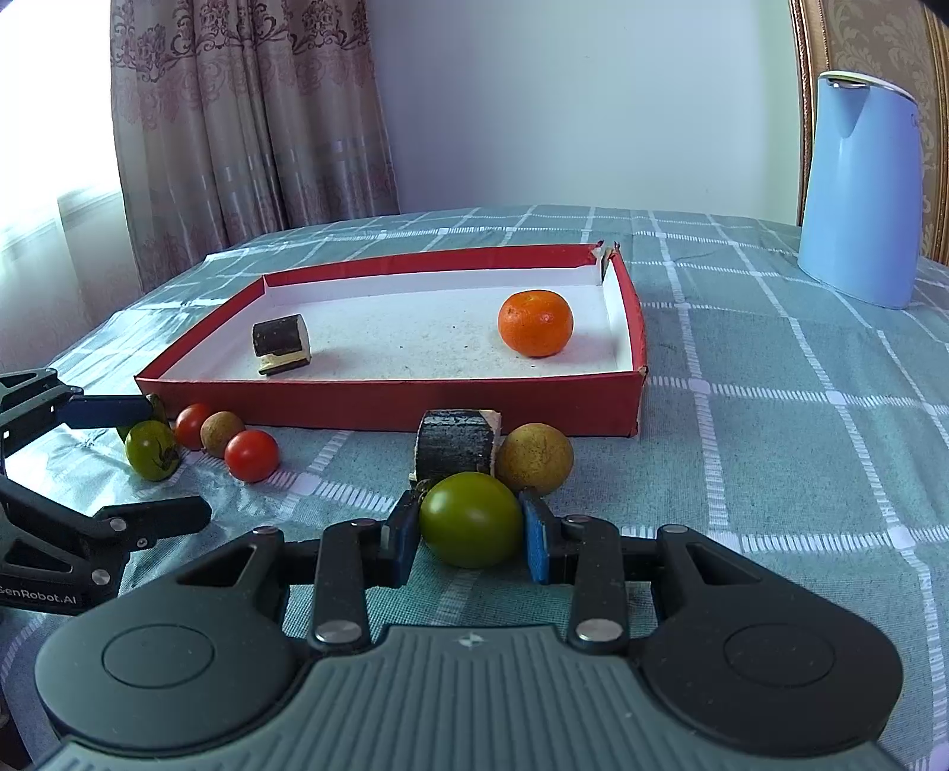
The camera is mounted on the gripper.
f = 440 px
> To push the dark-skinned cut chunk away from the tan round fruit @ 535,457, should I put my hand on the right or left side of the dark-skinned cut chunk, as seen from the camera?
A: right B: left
A
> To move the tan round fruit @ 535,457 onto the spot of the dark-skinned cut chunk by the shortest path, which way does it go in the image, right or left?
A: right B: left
B
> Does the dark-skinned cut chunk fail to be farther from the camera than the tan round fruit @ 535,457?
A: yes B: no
B
